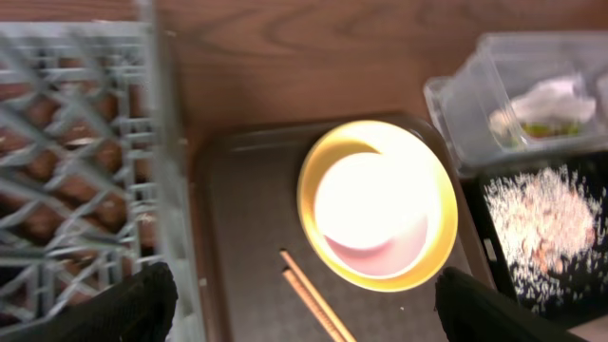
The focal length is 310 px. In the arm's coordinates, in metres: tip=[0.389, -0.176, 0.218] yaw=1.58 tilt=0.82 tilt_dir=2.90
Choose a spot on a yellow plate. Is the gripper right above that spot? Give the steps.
Yellow plate: pixel (368, 136)
Where the gripper would land: (245, 278)
Offset right in the picture: about 0.126 m
Offset up in the picture: about 0.157 m
Picture right, in the arm's axes = (cos(yaw), sin(yaw)) = (cos(1.58), sin(1.58)) = (-0.009, 1.000)
Picture up, in the arm's axes = (-sin(yaw), cos(yaw)) = (-1.000, -0.009)
Move = offset right * picture right + offset up * picture up = 0.126 * (-0.009, 1.000) + 0.157 * (-1.000, -0.009) = (-0.158, 0.125) m
New position = tip + move = (0.389, -0.176) + (-0.158, 0.125) = (0.231, -0.051) m
Length of the move = sqrt((-0.158)^2 + 0.125^2) = 0.201 m
Lined up (within 0.02 m)? 0.201 >= 0.02, so no
